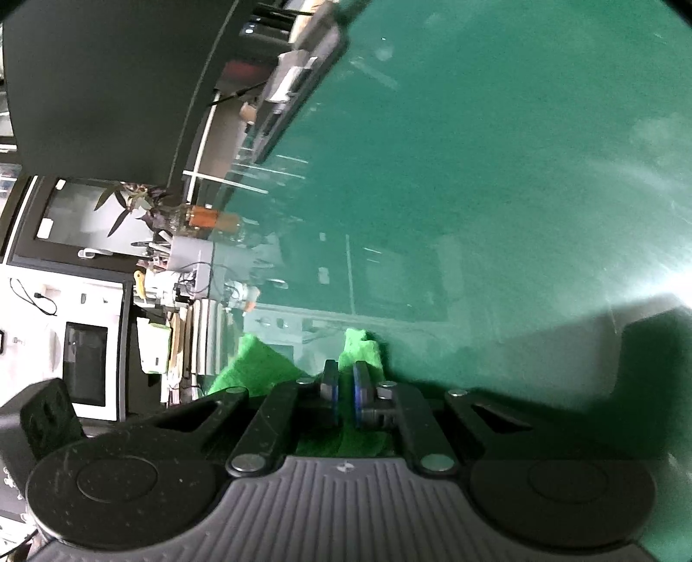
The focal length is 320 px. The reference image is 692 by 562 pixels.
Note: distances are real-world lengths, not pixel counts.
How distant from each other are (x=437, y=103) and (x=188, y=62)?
33.7cm

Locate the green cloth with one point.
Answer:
(260, 368)

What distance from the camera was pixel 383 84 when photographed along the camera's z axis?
0.606 ft

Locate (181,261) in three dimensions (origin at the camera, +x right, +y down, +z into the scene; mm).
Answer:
(-354, -70, 632)

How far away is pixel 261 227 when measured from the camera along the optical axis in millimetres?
356

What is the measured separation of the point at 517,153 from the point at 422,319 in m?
0.08

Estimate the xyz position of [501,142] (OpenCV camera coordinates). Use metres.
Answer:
(0.065, -0.062, 0.110)

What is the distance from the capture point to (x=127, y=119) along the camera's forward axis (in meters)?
0.34

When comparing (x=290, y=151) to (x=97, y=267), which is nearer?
(x=290, y=151)

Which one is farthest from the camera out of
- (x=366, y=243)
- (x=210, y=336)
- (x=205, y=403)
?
(x=210, y=336)

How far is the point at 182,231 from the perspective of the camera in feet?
2.34

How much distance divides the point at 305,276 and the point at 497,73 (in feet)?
0.62

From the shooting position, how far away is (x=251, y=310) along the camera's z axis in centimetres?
35.4

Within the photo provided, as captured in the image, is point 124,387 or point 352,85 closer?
point 352,85

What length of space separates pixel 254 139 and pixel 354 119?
274mm

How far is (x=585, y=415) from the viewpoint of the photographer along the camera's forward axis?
7.5cm

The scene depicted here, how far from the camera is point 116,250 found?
116.0 centimetres

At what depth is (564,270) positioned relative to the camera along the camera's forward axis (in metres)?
0.09
